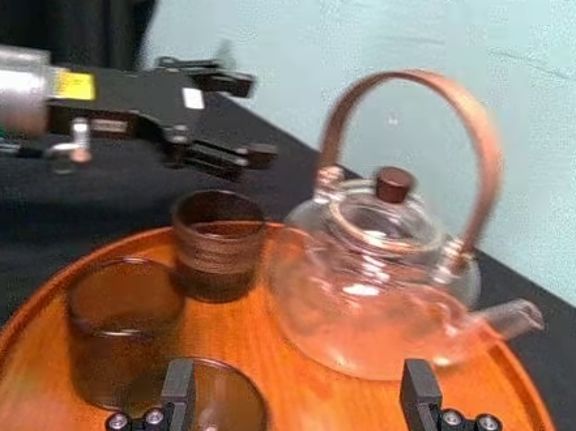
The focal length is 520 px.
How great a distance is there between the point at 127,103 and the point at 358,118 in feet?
1.15

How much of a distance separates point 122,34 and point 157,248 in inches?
25.81

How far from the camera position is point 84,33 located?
2.987ft

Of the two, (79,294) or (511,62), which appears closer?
(79,294)

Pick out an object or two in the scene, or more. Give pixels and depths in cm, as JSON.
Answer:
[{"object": "tray", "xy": [18, 345], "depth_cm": 30.6}]

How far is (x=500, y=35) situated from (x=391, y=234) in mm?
270

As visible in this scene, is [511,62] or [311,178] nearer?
[511,62]

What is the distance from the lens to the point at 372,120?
60.9 cm

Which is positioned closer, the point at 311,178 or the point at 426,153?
the point at 426,153

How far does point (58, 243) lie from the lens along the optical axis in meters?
0.41

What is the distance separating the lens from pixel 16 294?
0.35 m

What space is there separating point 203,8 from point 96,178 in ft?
1.45

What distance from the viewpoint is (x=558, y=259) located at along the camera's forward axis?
0.47 meters

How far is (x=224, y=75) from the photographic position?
40.1 centimetres

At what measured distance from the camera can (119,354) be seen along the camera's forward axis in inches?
10.32

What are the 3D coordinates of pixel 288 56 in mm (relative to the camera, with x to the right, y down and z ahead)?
(0, -216, 703)

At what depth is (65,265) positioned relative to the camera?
391mm

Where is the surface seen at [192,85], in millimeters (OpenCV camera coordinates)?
(-68, -93, 369)
